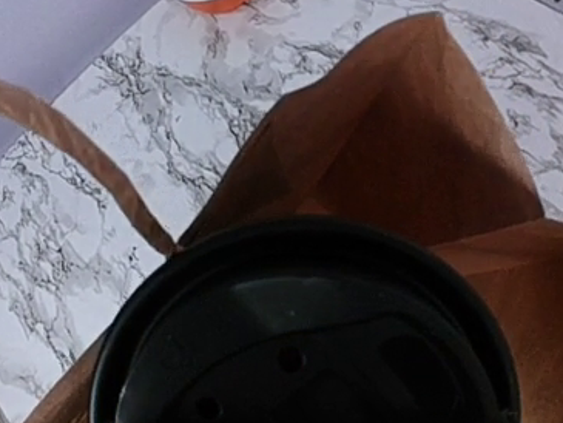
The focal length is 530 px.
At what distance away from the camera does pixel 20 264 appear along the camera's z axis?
533 millimetres

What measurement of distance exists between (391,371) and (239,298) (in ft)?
0.094

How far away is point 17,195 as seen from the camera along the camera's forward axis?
1.879 feet

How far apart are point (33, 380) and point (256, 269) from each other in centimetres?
47.8

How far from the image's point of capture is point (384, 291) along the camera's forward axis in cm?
9.0

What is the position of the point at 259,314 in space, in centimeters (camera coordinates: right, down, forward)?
(-0.4, 1.8, 9.0)

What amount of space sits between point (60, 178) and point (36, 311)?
15.2 centimetres

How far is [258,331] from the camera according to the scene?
0.295 ft

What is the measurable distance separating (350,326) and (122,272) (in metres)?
0.442

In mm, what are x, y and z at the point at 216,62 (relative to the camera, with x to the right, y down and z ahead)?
(-73, -164, 572)

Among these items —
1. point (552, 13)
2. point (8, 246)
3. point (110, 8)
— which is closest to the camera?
point (552, 13)

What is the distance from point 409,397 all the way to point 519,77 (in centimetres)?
47.0

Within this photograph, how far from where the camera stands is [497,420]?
0.276ft

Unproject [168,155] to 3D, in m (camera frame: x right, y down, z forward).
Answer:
(-0.116, -0.057, 0.538)

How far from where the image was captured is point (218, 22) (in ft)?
1.961

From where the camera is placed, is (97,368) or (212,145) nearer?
(97,368)

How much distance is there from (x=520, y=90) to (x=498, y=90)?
22 mm

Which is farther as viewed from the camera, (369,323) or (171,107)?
(171,107)

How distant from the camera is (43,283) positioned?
515 millimetres

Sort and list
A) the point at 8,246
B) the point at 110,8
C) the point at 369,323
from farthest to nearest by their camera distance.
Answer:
the point at 110,8 > the point at 8,246 > the point at 369,323

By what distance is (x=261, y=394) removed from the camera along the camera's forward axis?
8.8 centimetres

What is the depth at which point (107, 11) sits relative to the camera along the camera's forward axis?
0.656 m

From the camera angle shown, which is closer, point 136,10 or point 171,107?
point 171,107
